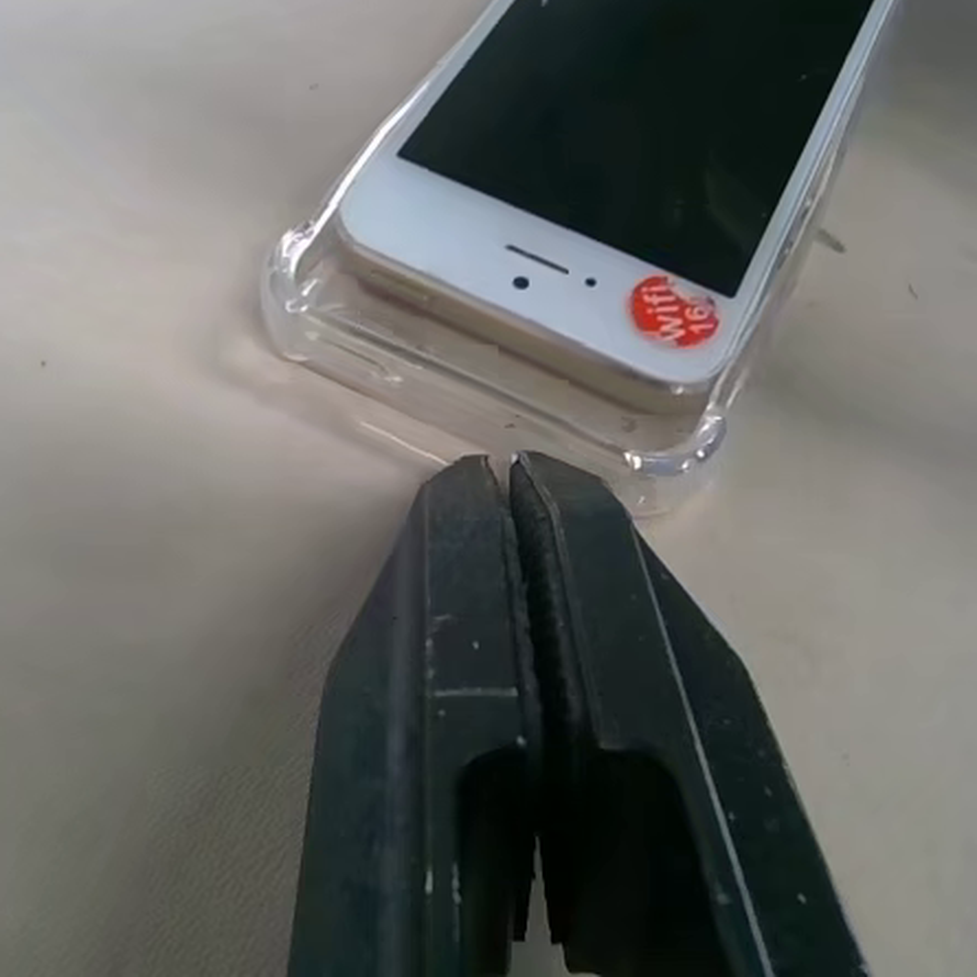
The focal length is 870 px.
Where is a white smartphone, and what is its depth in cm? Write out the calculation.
Position in the image: (600, 176)
Endpoints: (473, 29), (828, 171)
Size in pixels = √((828 - 473)² + (171 - 29)²) = 382 px
True size ≈ 5.3 cm
Depth = focal length · true size / size in pixels = 870 · 5.3 / 382 = 12.1 cm
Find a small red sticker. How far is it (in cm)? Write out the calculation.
Position in the image: (679, 319)
Endpoints: (634, 294), (712, 333)
Size in pixels = √((712 - 634)² + (333 - 294)²) = 87 px
True size ≈ 1.0 cm
Depth = focal length · true size / size in pixels = 870 · 1.0 / 87 = 10.0 cm
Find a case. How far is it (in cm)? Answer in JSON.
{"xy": [464, 383], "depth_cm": 10.6}
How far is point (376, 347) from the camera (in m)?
0.109
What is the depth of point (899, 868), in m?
0.087
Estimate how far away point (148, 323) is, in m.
0.111
